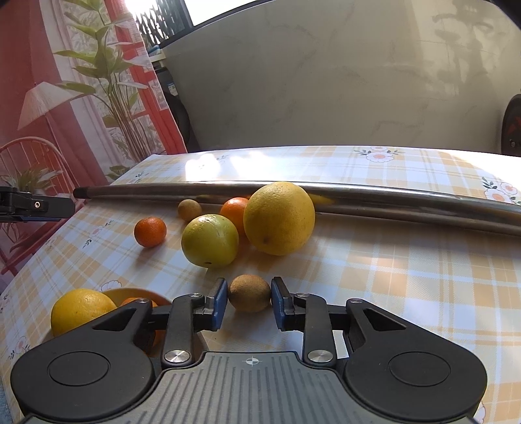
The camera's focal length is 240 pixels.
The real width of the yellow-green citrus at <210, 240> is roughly 49 mm.
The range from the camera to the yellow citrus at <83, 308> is 137 mm.
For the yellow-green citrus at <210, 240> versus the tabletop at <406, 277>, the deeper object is the yellow-green citrus.
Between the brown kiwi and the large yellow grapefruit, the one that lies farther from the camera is the large yellow grapefruit.
